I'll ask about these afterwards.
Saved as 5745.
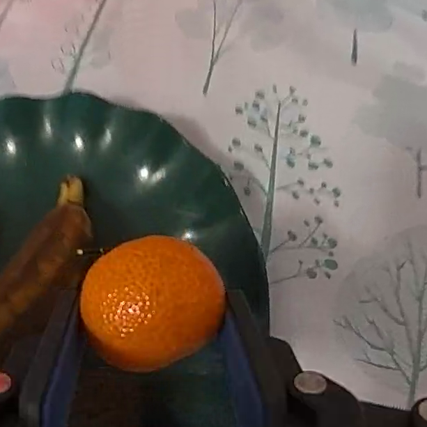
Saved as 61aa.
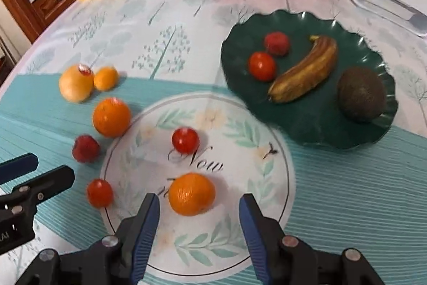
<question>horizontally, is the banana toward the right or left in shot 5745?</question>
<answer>Left</answer>
